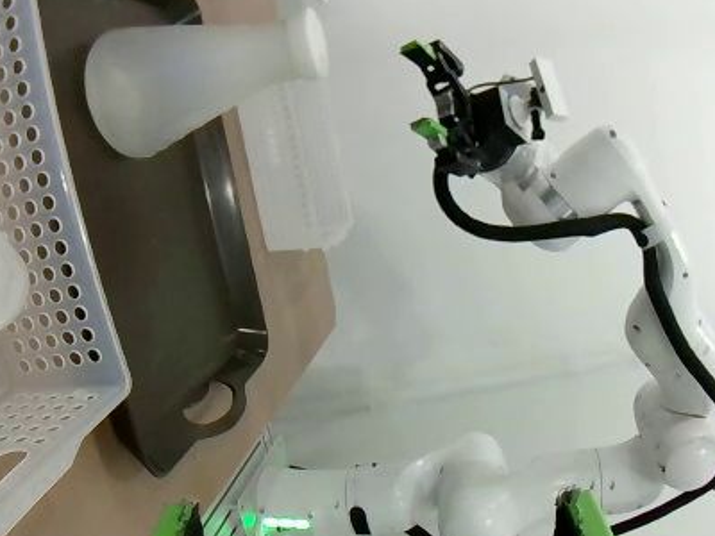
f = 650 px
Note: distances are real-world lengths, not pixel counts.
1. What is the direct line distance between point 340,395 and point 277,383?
approximately 1.26 metres
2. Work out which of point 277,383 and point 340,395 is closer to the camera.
point 277,383
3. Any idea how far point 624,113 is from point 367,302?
approximately 0.90 metres
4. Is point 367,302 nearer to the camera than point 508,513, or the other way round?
point 508,513
